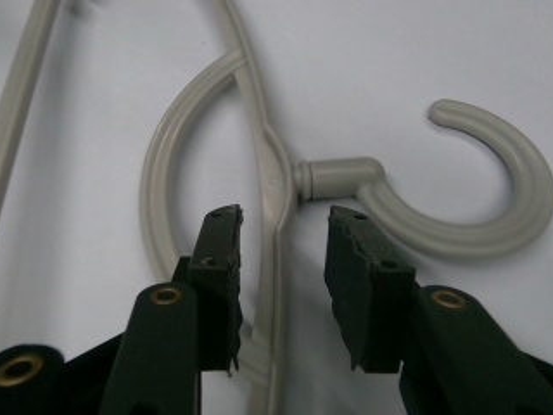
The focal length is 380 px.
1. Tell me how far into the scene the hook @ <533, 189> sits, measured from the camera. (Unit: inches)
Roughly 5.0in.
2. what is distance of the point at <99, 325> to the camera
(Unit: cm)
Roughly 9.9cm.
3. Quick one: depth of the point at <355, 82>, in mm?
Roughly 150mm.
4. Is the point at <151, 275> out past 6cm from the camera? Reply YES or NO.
YES.
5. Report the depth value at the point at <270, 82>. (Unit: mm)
Roughly 152mm.
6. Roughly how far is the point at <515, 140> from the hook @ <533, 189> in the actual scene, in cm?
Roughly 1.9cm.
